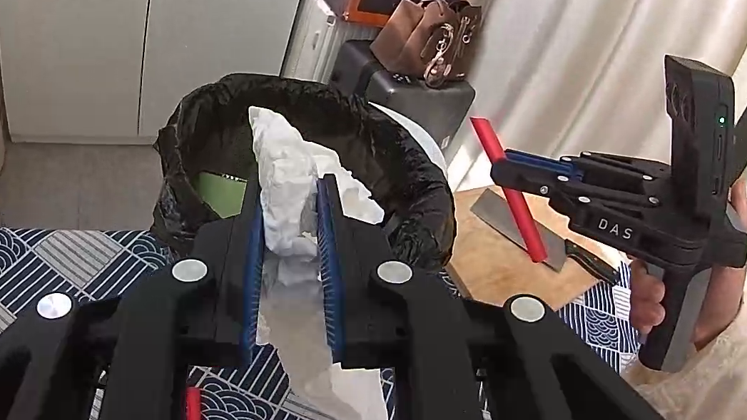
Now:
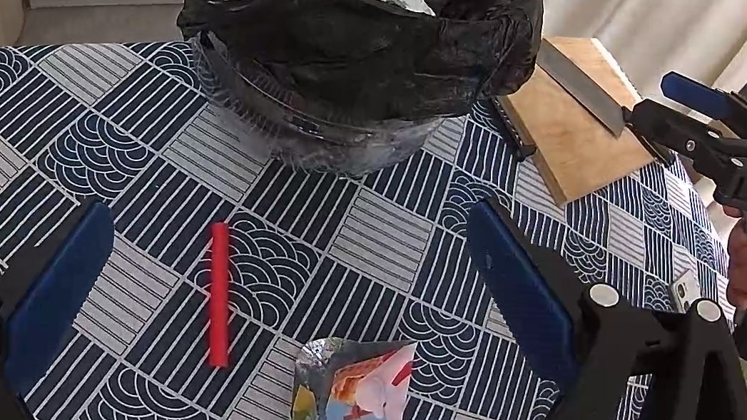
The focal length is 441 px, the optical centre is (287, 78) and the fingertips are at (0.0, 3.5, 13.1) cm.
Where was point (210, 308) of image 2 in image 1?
out of view
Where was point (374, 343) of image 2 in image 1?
out of view
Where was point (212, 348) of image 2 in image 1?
out of view
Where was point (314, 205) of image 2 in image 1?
[269, 370]
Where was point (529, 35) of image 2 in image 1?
[435, 246]
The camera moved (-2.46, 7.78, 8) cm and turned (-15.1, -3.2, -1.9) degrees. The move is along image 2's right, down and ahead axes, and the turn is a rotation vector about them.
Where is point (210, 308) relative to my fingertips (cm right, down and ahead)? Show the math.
In image 1: out of view, so can't triangulate
Depth ~ 25.8 cm
Right of the camera ~ -5.0 cm
Down from the camera ~ 15.2 cm
Offset = (right, down, depth) - fingertips = (-5.0, 15.2, 25.8) - (0.0, 3.5, 13.1) = (-5.0, 11.7, 12.7) cm
Would the fingertips close on that exact spot? no
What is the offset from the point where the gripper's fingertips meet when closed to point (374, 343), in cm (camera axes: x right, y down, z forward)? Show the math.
In image 1: out of view, so can't triangulate
Depth ~ 24.7 cm
Right of the camera ~ 5.8 cm
Down from the camera ~ 17.4 cm
Offset = (right, down, depth) - fingertips = (5.8, 17.4, 24.7) - (0.0, 3.5, 13.1) = (5.8, 13.9, 11.6) cm
Would the fingertips close on that exact spot? no
